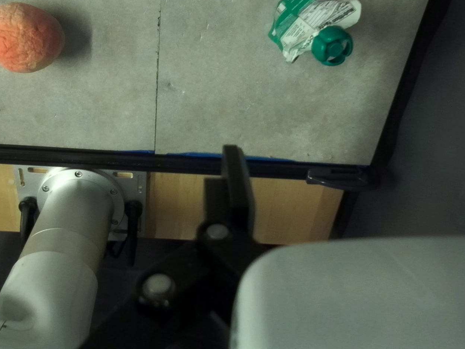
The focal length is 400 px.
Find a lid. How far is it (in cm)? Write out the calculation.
Position in the image: (332, 45)
Endpoints: (319, 60), (345, 31)
Apparent span = √((345 - 319)² + (60 - 31)²) = 39 px
Actual span ≈ 3.0 cm
Depth = focal length × actual span / apparent span = 400 × 3.0 / 39 = 30.8 cm
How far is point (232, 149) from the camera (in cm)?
14.1
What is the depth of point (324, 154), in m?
0.554
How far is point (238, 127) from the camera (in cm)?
53.3
